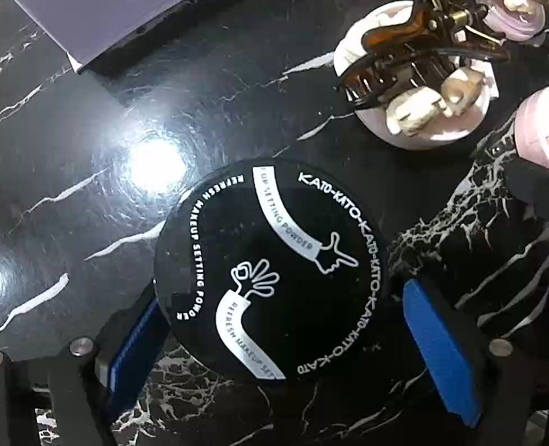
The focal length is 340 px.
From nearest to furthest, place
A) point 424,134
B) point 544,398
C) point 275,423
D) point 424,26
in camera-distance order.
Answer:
1. point 544,398
2. point 424,26
3. point 424,134
4. point 275,423

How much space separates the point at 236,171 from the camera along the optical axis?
94 millimetres

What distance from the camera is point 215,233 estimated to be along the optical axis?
0.093 metres

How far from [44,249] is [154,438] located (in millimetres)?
94

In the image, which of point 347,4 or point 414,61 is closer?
point 414,61

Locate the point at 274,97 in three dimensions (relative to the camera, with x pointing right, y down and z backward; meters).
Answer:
(0.000, -0.048, -0.127)

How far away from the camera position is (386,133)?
0.116 metres

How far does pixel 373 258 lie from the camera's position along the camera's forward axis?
94 millimetres

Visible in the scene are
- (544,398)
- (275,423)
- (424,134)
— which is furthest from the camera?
(275,423)

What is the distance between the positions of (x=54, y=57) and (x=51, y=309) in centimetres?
11.6

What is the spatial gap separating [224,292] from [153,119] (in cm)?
7.6

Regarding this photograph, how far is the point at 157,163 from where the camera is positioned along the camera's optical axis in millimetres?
126

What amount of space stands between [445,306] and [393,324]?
0.041m

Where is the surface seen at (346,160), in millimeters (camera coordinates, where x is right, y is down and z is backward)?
(27, -24, -127)

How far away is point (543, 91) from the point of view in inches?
4.36

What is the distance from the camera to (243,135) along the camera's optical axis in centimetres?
12.7

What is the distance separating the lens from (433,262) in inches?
4.98

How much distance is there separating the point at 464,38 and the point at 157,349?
12.8 cm

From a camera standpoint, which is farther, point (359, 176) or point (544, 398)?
point (359, 176)

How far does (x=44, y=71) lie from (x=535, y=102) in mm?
229

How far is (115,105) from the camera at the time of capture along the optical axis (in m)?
0.126

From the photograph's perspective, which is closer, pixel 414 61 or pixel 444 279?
pixel 414 61

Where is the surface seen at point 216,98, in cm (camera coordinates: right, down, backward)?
(-2.3, -4.8, -12.7)
